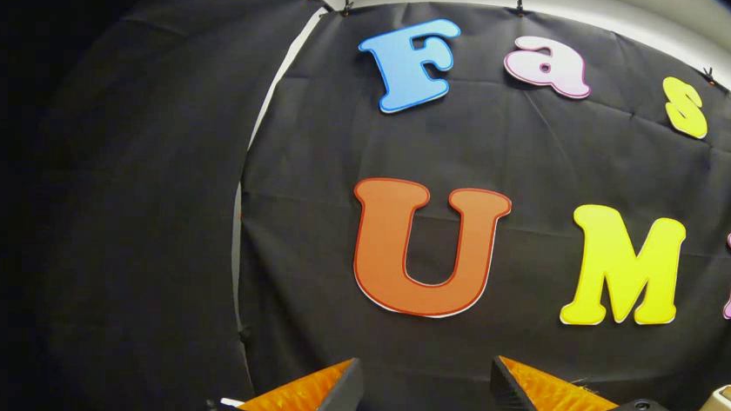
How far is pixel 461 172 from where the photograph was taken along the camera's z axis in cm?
53.5

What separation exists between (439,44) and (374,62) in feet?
0.571

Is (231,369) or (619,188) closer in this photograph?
(619,188)

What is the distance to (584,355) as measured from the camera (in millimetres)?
361

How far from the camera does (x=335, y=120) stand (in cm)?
63.4

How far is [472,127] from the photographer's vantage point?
54.5cm

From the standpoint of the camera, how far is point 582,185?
1.451ft

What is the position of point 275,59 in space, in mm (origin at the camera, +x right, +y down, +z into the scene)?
(-266, -437, 615)

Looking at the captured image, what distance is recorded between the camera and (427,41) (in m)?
0.609

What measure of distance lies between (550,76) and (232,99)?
735 mm

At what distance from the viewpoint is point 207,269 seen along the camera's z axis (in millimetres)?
526

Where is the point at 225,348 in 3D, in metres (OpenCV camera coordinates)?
(-0.365, 0.356, 0.525)

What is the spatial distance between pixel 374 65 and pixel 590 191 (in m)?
0.620

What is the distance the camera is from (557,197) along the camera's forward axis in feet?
1.505

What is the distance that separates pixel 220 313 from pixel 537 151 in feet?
2.635

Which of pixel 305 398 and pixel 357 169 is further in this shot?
pixel 357 169

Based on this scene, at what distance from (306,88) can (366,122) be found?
8.43 inches

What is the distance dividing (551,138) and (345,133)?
455mm

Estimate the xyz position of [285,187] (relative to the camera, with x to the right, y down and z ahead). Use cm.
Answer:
(-18.3, -5.0, 61.9)

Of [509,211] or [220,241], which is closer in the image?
[509,211]

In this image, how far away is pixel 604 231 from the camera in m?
0.407
